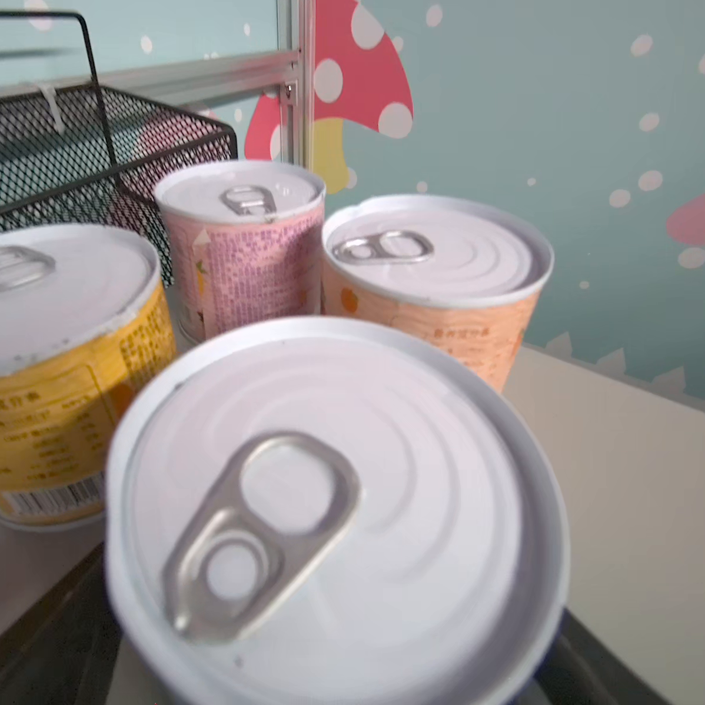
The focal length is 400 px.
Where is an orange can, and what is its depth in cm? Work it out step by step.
Pixel: (436, 267)
Edges: (325, 223), (530, 314)
Span in pixels = sqrt((530 - 325)**2 + (314 - 223)**2) = 224 px
True span ~ 7.3 cm
Distance = focal length * true span / span in pixels = 400 * 7.3 / 224 = 13.0 cm
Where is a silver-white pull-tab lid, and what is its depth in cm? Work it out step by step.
Pixel: (298, 554)
Edges: (201, 505), (308, 574)
Span in pixels = sqrt((308 - 201)**2 + (574 - 505)**2) = 127 px
True span ~ 2.1 cm
Distance = focal length * true span / span in pixels = 400 * 2.1 / 127 = 6.6 cm
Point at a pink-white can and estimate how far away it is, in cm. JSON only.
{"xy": [243, 210], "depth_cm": 15.7}
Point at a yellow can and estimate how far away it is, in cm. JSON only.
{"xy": [16, 338], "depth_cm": 9.5}
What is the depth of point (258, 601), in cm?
5.9
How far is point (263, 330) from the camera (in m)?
0.09
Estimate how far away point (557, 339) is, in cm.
53.9
